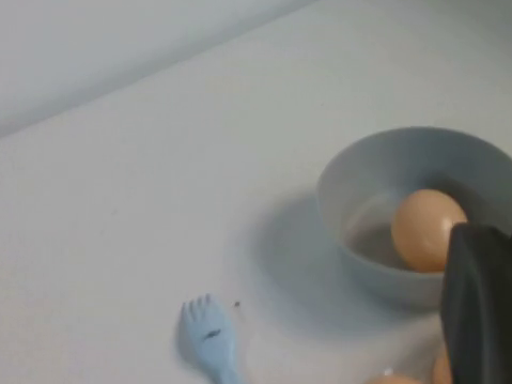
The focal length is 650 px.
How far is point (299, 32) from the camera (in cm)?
67.8
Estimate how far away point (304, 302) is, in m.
0.41
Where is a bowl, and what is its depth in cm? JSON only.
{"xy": [381, 169], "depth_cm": 45.4}
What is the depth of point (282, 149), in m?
0.53
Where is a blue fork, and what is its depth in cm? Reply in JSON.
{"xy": [207, 324], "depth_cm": 40.0}
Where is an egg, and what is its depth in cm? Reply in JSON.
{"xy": [425, 217], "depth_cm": 39.9}
